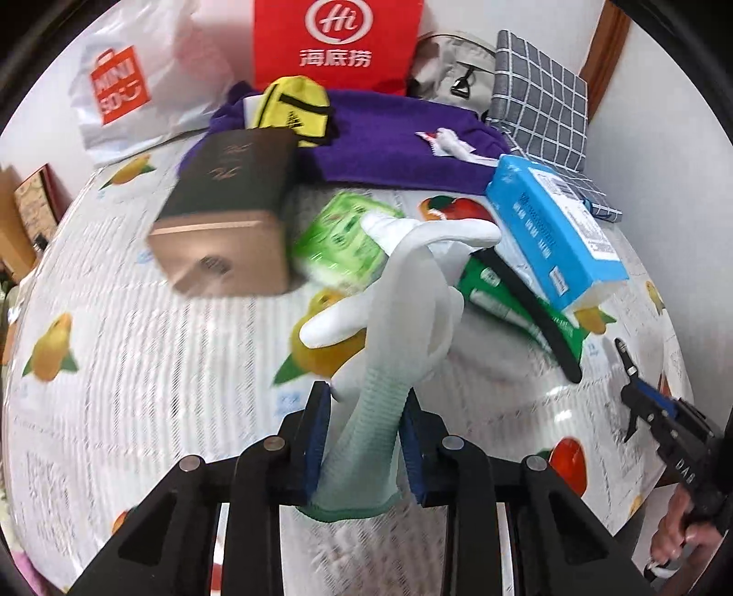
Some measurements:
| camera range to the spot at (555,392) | 167 mm. |
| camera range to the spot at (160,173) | 229 mm. |
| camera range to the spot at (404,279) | 94 mm. |
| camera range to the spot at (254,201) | 128 mm. |
